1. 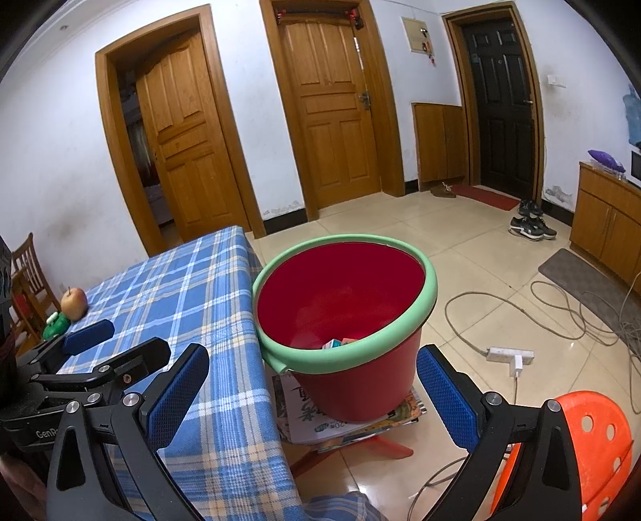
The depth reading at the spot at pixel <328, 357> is 0.216 metres.
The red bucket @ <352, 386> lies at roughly 0.273 metres from the camera.
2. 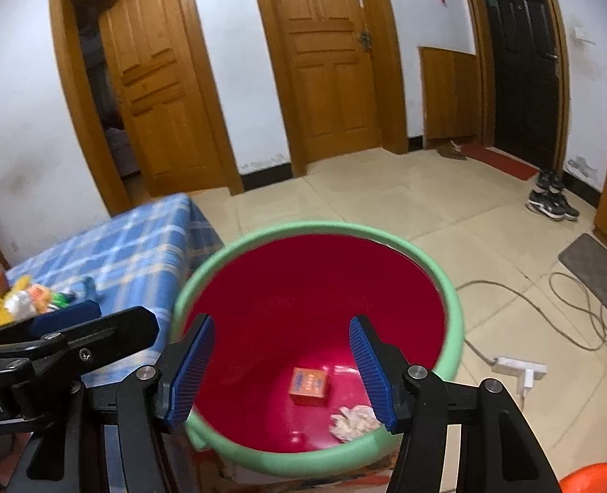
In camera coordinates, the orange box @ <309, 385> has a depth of 0.349 metres.
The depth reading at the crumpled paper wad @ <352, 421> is 0.302 metres.
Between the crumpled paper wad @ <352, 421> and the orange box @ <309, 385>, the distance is 0.082 metres.
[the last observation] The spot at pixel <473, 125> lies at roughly 2.005 metres from the camera.
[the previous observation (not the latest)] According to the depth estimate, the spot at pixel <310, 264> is 0.413 metres from the camera.
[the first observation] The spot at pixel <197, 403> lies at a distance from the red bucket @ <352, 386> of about 0.177 metres.
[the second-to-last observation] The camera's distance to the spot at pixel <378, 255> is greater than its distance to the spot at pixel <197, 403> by 0.214 metres.
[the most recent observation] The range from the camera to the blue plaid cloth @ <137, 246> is 0.300 metres.
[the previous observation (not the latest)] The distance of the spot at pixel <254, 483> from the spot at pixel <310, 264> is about 0.336 metres.
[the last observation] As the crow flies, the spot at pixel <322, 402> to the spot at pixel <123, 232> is 0.387 metres.
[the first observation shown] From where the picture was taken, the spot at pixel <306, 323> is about 0.451 metres away.
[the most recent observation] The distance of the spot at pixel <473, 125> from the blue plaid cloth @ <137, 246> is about 2.743 metres.
